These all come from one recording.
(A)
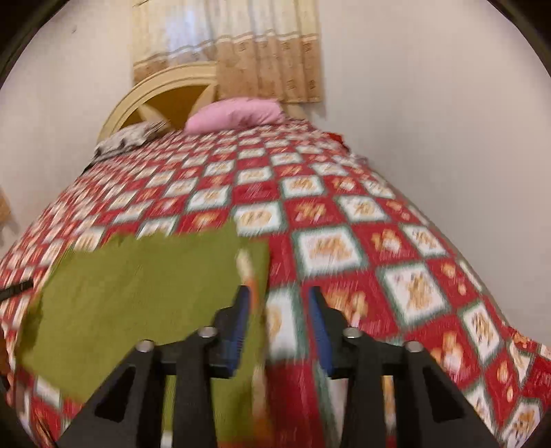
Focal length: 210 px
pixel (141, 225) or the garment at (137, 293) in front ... The garment at (137, 293).
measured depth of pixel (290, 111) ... 142.5cm.
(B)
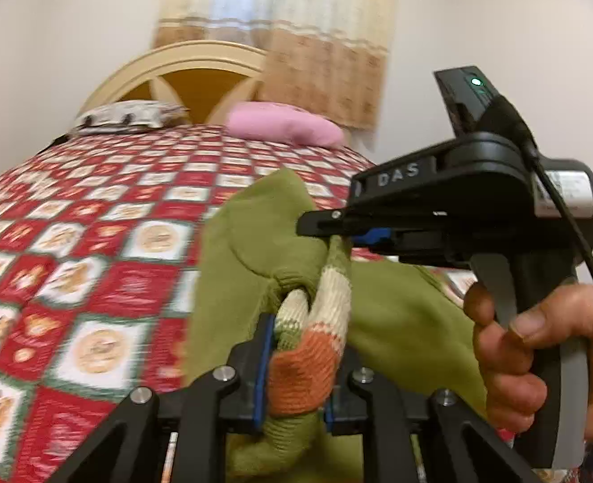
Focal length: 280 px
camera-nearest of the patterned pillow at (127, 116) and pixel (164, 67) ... The patterned pillow at (127, 116).
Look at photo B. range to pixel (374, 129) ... 177.5cm.
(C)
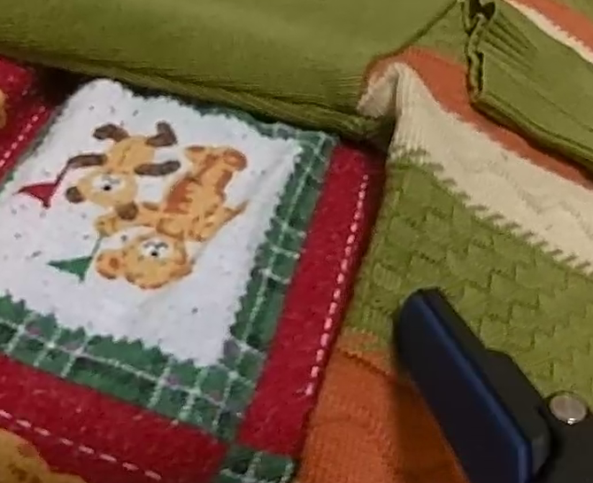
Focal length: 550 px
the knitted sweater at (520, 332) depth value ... 13.3cm.
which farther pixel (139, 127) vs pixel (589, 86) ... Pixel (589, 86).
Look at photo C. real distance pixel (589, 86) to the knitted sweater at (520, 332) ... 14.5cm.
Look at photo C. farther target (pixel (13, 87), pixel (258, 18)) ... Pixel (258, 18).
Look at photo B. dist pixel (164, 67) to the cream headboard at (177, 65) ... 8.6cm.
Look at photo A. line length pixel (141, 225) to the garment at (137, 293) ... 18.7cm.
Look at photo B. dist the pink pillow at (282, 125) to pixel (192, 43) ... 90.0cm.
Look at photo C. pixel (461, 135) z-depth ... 16.0cm.
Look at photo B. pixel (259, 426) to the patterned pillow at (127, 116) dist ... 151.2cm.
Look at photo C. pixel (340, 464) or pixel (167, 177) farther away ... Pixel (167, 177).
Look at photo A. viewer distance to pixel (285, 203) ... 37.0cm.
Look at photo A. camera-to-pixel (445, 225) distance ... 103.0cm.
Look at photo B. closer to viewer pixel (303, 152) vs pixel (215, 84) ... Pixel (303, 152).
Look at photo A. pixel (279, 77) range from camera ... 123.9cm.
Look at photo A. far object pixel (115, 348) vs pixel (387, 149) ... Pixel (387, 149).
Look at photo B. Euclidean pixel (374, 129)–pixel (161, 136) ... 138.8cm.
